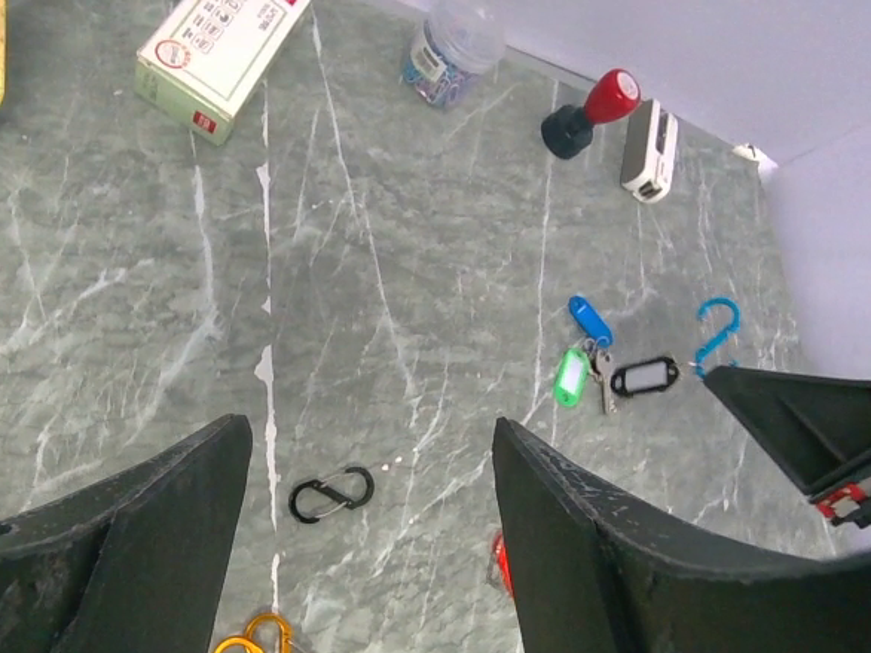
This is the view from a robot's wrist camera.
[request] Suppose a caption reads 'the red-knobbed stamp appears on the right side of the black S-shaped carabiner'. Is the caption in error?
[reply] no
[request] If you listed the objects in the order a Hebrew reader scans a line, which comes last, the black S-shaped carabiner or the red-knobbed stamp?
[reply] the black S-shaped carabiner
